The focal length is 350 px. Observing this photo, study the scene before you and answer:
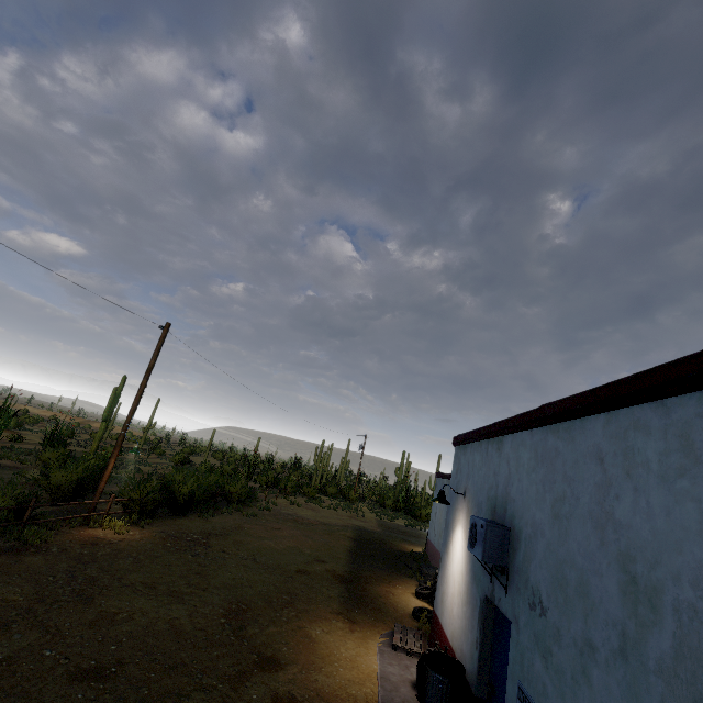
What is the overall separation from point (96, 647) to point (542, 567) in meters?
7.06

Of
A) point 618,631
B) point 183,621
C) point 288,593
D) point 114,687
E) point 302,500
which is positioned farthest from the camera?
point 302,500

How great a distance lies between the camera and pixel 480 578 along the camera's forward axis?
6160 millimetres

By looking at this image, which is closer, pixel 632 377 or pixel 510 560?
pixel 632 377

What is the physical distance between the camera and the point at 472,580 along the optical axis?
6.51m

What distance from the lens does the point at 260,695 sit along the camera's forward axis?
219 inches

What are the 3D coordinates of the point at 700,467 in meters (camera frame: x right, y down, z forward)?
(2.48, 0.82, 2.50)

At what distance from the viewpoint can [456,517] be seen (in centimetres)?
844

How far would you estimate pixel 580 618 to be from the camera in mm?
3416

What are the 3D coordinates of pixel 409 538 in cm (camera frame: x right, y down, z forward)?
(397, 1290, 2422)

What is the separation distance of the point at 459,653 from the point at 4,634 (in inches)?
300

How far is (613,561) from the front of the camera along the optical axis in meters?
3.14

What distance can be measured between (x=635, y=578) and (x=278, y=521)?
19.6 metres

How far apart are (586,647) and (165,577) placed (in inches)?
371

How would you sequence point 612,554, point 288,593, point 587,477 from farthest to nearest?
1. point 288,593
2. point 587,477
3. point 612,554

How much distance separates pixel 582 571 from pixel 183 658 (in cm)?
650

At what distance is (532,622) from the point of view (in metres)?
4.25

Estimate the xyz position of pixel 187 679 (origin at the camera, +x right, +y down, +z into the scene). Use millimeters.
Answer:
(-2577, 5145, 5516)

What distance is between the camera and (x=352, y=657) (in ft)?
23.9

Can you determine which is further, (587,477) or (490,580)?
(490,580)

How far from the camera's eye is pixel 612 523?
3.25m

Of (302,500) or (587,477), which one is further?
(302,500)

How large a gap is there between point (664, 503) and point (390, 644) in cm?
793
